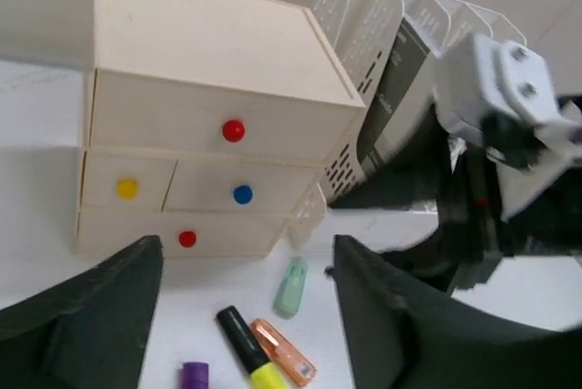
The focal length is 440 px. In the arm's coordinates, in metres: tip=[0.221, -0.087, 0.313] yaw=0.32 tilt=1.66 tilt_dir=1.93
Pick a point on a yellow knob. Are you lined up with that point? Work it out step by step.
Yellow knob: at (128, 188)
Spot straight below the gripper: below the picture
Error right in the picture: about -0.055 m
Error up in the picture: about 0.185 m
Picture right, in the arm's axes = (cos(yaw), sin(yaw)) = (cos(0.32), sin(0.32)) = (0.949, 0.315)
Picture up, in the arm's axes = (-sin(yaw), cos(yaw)) = (-0.315, 0.949)
Move = error right * picture right + error up * picture up = -0.055 * (0.949, 0.315) + 0.185 * (-0.315, 0.949) = (-0.110, 0.158) m
New position = tip + move = (0.221, -0.087) + (-0.110, 0.158) = (0.111, 0.071) m
Distance to move = sqrt((-0.110)^2 + 0.158^2) = 0.193 m
Lined up (within 0.02 m)? 0.193 >= 0.02, so no
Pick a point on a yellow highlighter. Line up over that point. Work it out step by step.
Yellow highlighter: at (266, 380)
Spot straight below the gripper: below the picture
Error right in the picture: about 0.117 m
Error up in the picture: about 0.080 m
Picture right, in the arm's axes = (cos(yaw), sin(yaw)) = (cos(0.32), sin(0.32)) = (0.949, 0.315)
Picture up, in the arm's axes = (-sin(yaw), cos(yaw)) = (-0.315, 0.949)
Move = error right * picture right + error up * picture up = 0.117 * (0.949, 0.315) + 0.080 * (-0.315, 0.949) = (0.086, 0.113) m
New position = tip + move = (0.221, -0.087) + (0.086, 0.113) = (0.307, 0.026) m
Distance to move = sqrt(0.086^2 + 0.113^2) = 0.142 m
Lined up before the move (within 0.02 m)? 0.142 >= 0.02, so no
